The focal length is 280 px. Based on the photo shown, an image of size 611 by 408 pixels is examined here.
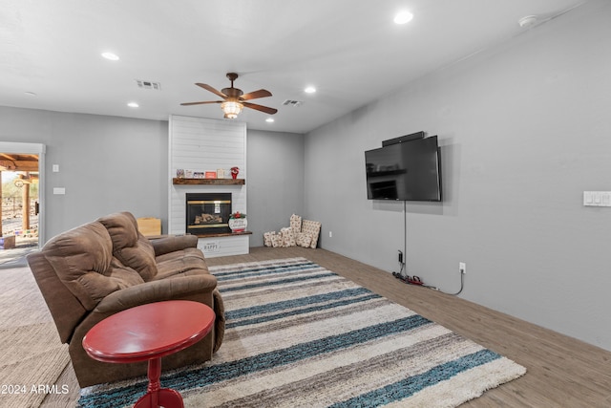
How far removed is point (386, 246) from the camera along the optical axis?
443cm

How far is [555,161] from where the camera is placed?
2486 millimetres

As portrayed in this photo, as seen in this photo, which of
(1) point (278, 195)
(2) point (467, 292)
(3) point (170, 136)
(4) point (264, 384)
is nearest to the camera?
(4) point (264, 384)

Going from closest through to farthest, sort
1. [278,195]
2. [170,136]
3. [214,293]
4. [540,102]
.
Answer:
[214,293]
[540,102]
[170,136]
[278,195]

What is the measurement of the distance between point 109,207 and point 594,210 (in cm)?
689

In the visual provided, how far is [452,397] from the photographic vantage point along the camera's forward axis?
1.67m

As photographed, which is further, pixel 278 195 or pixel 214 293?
pixel 278 195

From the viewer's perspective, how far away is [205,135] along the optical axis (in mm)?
5680

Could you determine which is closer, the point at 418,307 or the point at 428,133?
the point at 418,307

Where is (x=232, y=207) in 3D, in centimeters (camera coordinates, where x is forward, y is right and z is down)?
(599, -156, 8)

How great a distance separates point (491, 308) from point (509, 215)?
3.28ft

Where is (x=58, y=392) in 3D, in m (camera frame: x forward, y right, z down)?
(1.74, -1.54, 1.17)

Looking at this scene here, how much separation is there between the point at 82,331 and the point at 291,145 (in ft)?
18.9

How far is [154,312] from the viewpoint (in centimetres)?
159

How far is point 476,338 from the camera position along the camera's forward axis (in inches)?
93.4

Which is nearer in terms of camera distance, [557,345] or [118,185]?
[557,345]

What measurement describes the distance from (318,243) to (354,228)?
1405 mm

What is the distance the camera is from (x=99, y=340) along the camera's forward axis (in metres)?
1.28

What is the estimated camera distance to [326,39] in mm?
2830

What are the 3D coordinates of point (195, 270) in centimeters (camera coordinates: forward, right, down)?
(265, -104, 63)

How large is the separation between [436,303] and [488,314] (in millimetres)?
488

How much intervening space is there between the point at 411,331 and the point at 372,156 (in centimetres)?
268

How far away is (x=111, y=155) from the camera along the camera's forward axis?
5.42 meters
